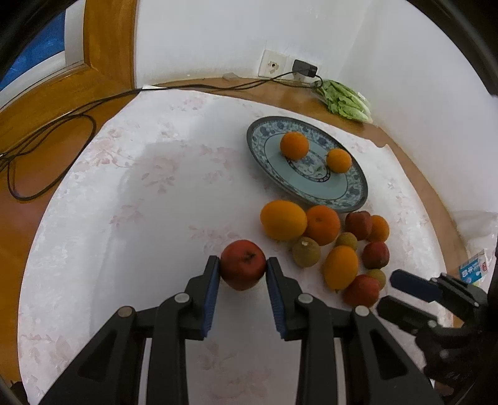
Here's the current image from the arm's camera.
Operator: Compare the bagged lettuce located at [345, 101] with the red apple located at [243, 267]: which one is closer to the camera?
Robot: The red apple
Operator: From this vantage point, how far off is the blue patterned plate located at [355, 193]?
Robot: 21 centimetres
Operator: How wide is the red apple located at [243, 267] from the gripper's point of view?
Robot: 3 centimetres
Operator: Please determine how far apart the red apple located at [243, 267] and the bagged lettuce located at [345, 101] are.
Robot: 53 centimetres
